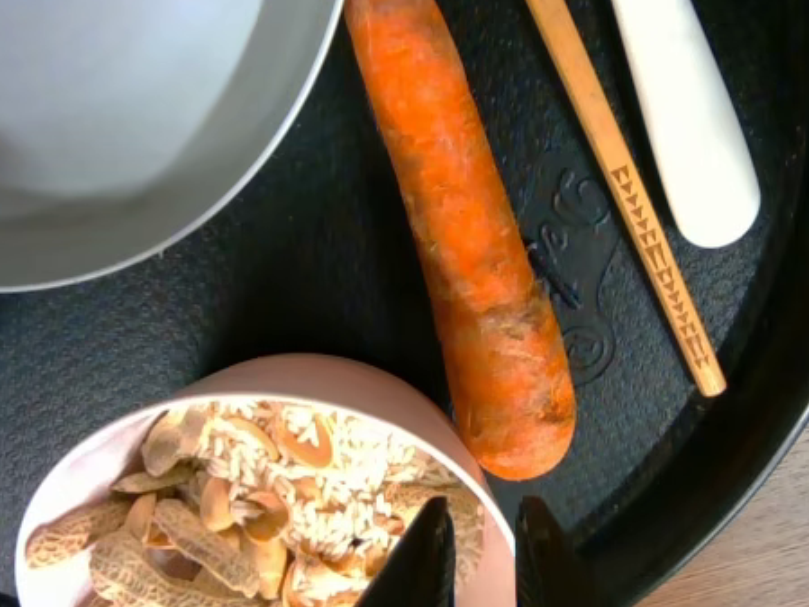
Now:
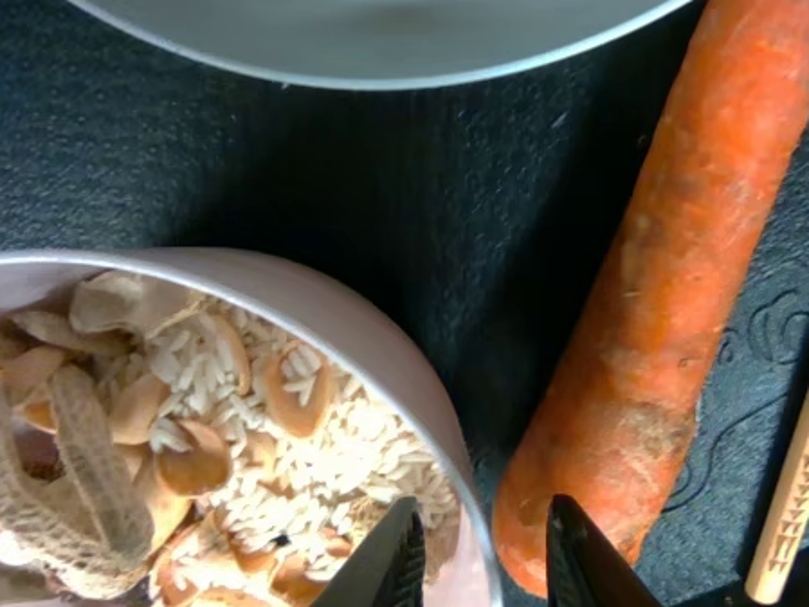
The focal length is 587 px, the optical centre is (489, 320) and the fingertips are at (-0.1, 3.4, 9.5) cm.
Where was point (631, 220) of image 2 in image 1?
[405, 201]
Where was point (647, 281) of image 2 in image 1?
[435, 233]
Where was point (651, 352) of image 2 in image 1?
[468, 275]
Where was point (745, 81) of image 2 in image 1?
[396, 80]
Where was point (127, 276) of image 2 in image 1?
[165, 425]
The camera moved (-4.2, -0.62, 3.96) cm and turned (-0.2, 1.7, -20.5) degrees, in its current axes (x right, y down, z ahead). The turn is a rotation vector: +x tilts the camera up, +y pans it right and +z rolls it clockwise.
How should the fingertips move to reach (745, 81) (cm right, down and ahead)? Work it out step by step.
In image 1: (396, 80)
Lens distortion: small
Corrected for the turn = (396, 80) rotated by (0.2, -1.7, 20.5) degrees = (469, 56)
Parallax in x = 469 - 745 = -276 px
Pixels from centre = 469 - 489 = -20 px
Depth = (focal length * move right - pixels from centre * move ahead) / parallax = (587 * (-4.2) - (-20) * 3.96) / (-276) = (-2465.4 - (-79.2)) / (-276) = -2386.2 / (-276) = 8.6 cm
Right of the camera = (x - centre x) * depth / focal length = (745 - 489) * 8.6 / 587 = 3.8 cm
Down from the camera = (y - centre y) * depth / focal length = (81 - 320) * 8.6 / 587 = -3.5 cm
From the fingertips = (right, down, depth) - fingertips = (3.8, -3.5, 8.6) - (-0.1, 3.4, 9.5) = (3.9, -6.9, -0.9) cm
Between the fingers? no
